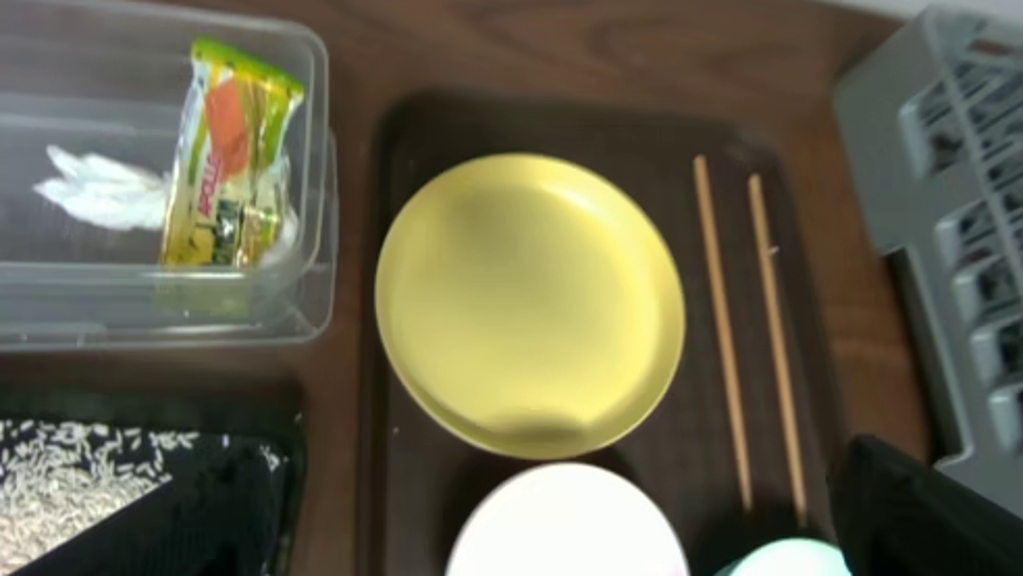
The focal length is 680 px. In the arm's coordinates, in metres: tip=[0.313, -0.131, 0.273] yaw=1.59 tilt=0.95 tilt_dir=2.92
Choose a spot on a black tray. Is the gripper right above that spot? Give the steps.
Black tray: pixel (429, 475)
Going straight down, the gripper lands at: (365, 536)
Gap right in the picture ≈ 0.029 m
Gap up in the picture ≈ 0.030 m
Picture right, in the arm's axes = (cos(yaw), sin(yaw)) = (cos(1.59), sin(1.59)) = (-0.019, 1.000)
Picture up, in the arm's axes = (-sin(yaw), cos(yaw)) = (-1.000, -0.019)
Move = gap right × picture right + gap up × picture up = 0.029 × (-0.019, 1.000) + 0.030 × (-1.000, -0.019) = (-0.031, 0.028) m
New position = tip + move = (0.313, -0.131) + (-0.031, 0.028) = (0.282, -0.103) m
Distance to move = √((-0.031)² + 0.028²) = 0.042 m
Lined up (within 0.02 m)? 0.042 ≥ 0.02, so no
